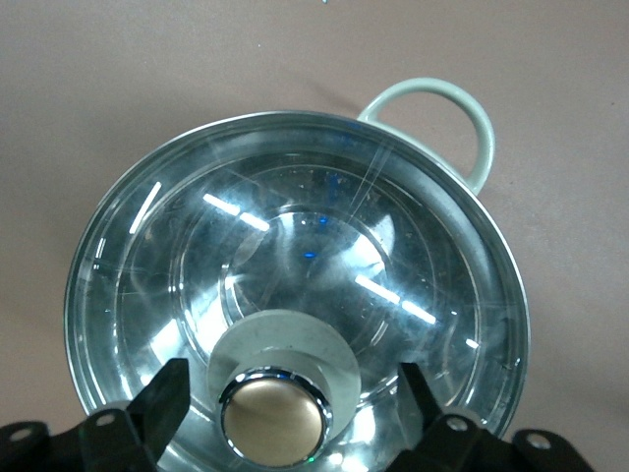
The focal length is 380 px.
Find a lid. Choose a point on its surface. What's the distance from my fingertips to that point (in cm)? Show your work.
Where the fingertips would meet: pixel (293, 384), depth ≈ 16.4 cm
Lid: pixel (313, 215), depth ≈ 26.0 cm
Forward = object depth - fingertip depth = 26.0 - 16.4 = 9.6 cm
Right of the fingertips ≈ 0.7 cm
Down from the fingertips ≈ -7.9 cm
Straight-line distance = sqrt(forward^2 + right^2 + down^2) = sqrt(9.6^2 + 0.7^2 + (-7.9)^2) = 12.5 cm
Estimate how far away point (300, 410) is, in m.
0.14
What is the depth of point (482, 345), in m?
0.20
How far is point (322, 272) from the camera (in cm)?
27.6
